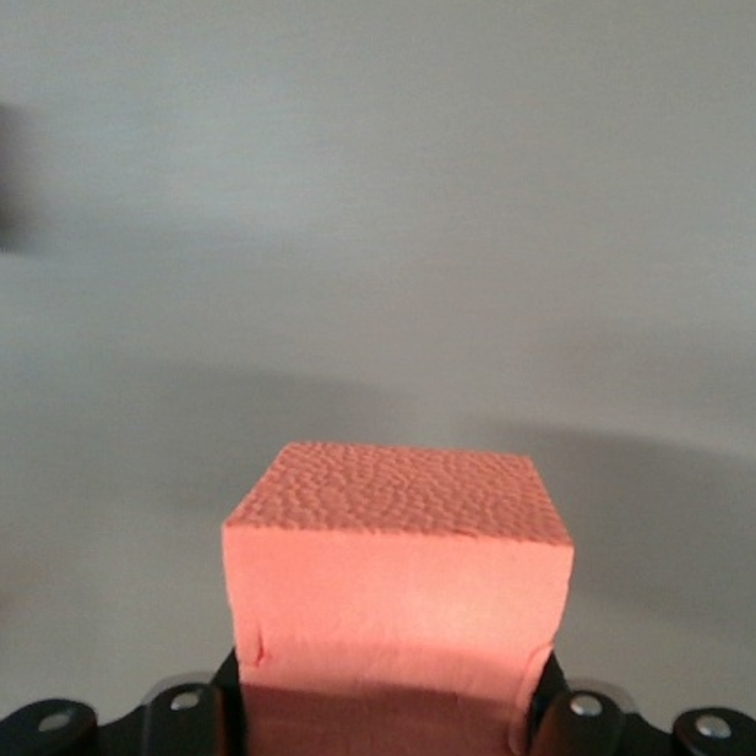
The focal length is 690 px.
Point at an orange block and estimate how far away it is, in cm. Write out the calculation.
Position in the image: (398, 576)
Opposite edges: (236, 634), (556, 631)
Apparent span = sqrt((556 - 236)^2 + (634 - 631)^2) = 320 px
Actual span ≈ 5.6 cm
Distance from the camera = focal length * actual span / apparent span = 690 * 5.6 / 320 = 12.1 cm
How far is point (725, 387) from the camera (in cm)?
26.1
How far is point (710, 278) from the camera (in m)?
0.254
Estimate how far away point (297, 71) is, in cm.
26.0
